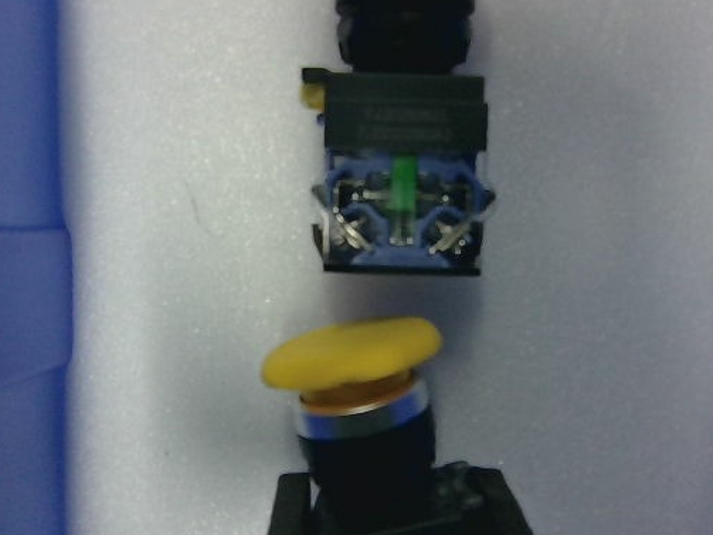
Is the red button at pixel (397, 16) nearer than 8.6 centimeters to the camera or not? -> no
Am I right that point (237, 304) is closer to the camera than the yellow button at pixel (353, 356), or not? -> no
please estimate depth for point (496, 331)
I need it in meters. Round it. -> 0.16 meters
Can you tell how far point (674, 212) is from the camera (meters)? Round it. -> 0.16 meters
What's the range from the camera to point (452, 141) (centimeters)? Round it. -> 13 centimeters
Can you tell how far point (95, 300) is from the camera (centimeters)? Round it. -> 16 centimeters
